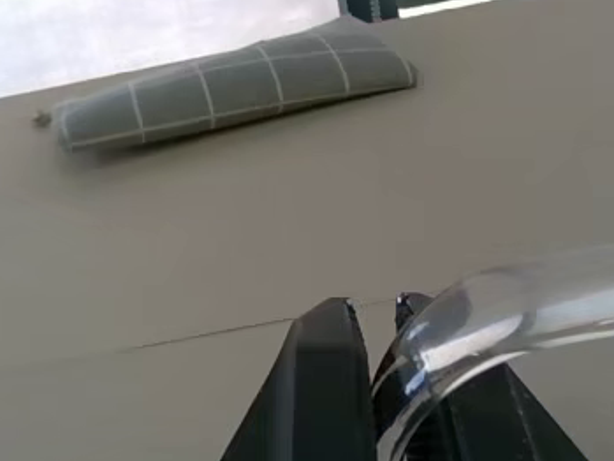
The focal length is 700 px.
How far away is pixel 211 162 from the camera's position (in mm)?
363

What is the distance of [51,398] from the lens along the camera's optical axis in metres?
0.206

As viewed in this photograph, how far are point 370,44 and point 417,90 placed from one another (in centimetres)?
4.4

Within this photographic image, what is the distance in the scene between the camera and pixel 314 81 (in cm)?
40.4

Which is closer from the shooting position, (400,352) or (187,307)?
(400,352)

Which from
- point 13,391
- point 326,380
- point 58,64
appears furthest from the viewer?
point 58,64

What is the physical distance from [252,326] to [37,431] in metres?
0.070

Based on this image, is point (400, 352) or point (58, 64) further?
point (58, 64)

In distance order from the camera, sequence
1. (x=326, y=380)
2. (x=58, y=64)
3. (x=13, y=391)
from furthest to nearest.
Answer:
(x=58, y=64), (x=13, y=391), (x=326, y=380)

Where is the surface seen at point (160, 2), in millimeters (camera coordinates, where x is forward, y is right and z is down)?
(740, -153, -239)

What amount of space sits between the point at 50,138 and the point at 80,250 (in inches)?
7.57

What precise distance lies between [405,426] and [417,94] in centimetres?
35.1

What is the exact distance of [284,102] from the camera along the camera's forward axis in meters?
0.400

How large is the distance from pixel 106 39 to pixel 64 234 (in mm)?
486

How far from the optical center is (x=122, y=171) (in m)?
0.378

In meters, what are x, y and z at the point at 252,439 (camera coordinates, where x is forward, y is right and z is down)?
(0.066, -0.005, 0.020)

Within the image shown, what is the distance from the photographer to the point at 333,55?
41.3 cm

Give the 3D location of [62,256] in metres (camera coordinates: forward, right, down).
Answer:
(0.297, -0.105, 0.011)

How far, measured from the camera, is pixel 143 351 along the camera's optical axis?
0.220m

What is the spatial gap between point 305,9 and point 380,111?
417 mm

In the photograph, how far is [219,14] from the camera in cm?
75.2

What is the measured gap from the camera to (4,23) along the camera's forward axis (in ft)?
2.393
